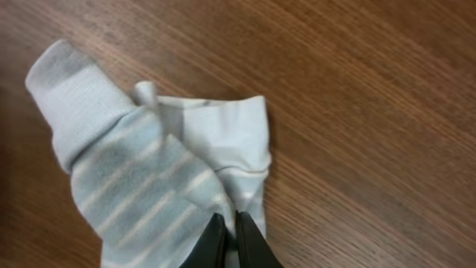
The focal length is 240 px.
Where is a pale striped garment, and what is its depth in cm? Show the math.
Location: (166, 160)
Edges: (67, 173), (263, 98)
Span in pixels = √((263 − 67)² + (173 − 98)²) = 210 px
True span ≈ 10.0 cm
Distance from the camera = focal length × true span ÷ span in pixels = 240 × 10.0 ÷ 210 = 11.4 cm
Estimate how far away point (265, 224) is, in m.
0.122
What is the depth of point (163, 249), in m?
0.113
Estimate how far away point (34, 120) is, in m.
0.117
